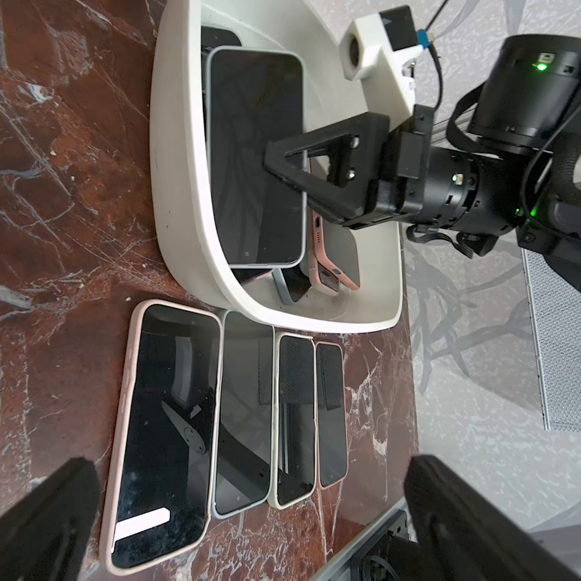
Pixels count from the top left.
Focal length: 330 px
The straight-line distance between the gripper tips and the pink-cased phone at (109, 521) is 14.2 centimeters.
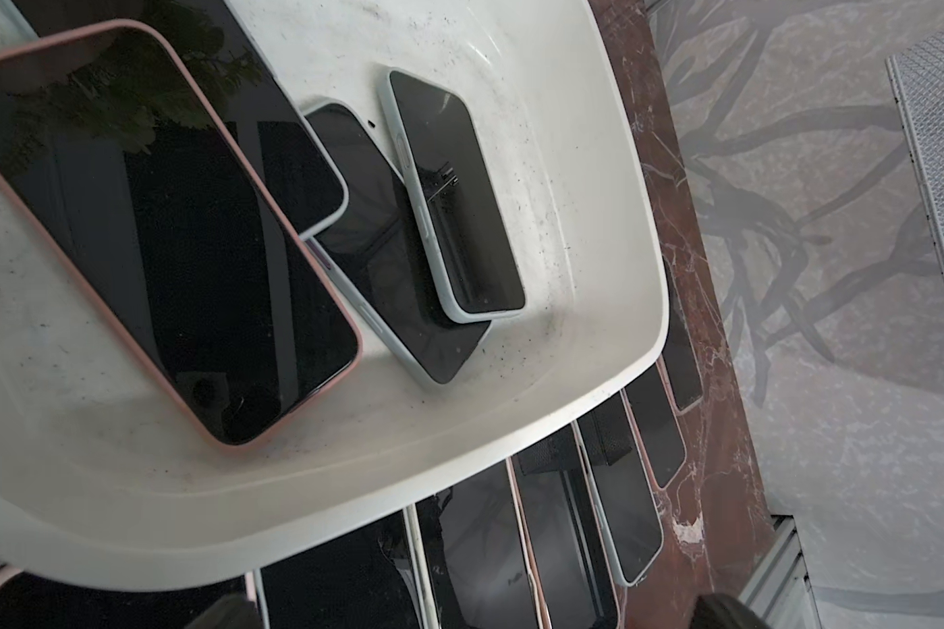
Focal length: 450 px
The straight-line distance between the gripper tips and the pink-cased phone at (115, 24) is 22.5 centimeters.
